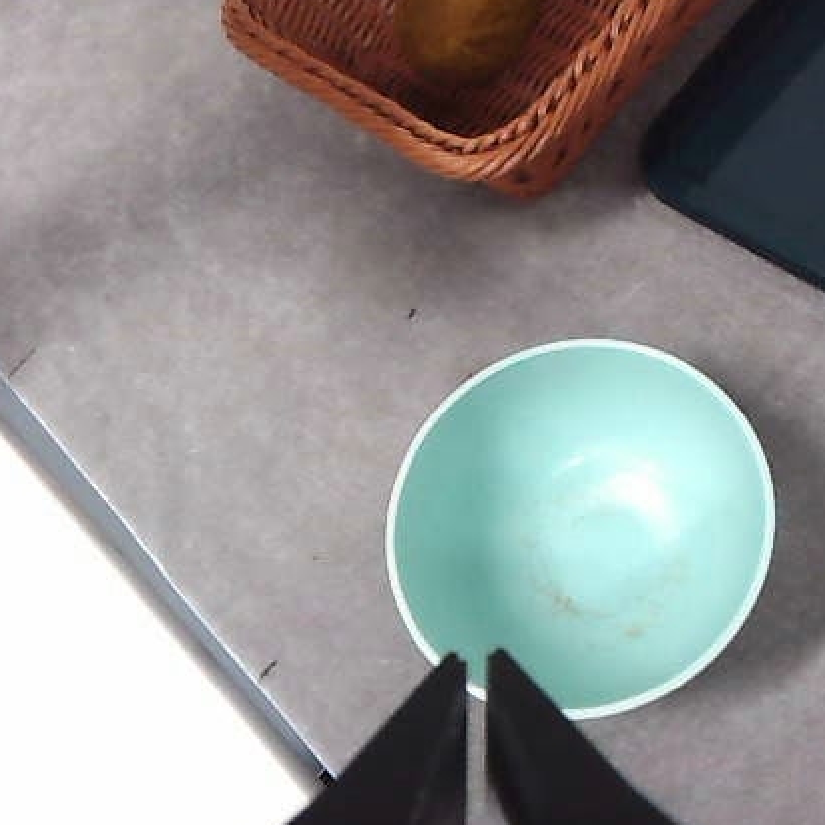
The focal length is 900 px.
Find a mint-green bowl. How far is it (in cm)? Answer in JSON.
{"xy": [582, 513], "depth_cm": 32.8}
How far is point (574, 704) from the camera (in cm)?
26.5
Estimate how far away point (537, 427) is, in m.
0.321
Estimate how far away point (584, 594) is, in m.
0.319
